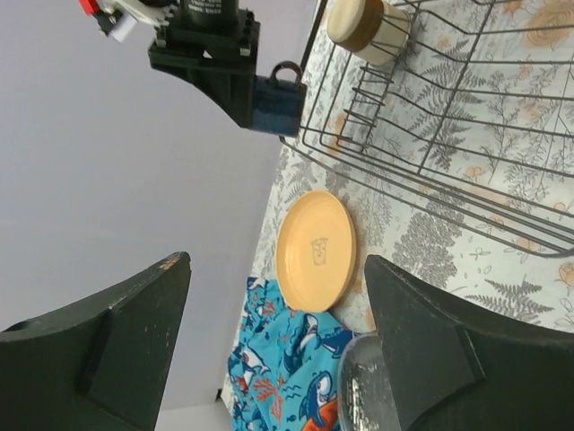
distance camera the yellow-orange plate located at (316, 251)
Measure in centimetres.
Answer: about 58.3 cm
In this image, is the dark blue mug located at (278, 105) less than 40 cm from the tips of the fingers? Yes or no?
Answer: yes
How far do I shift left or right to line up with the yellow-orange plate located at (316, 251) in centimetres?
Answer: 6.0 cm right
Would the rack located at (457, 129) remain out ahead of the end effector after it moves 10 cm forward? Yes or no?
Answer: yes
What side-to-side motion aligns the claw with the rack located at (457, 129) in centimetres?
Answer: 20.4 cm right
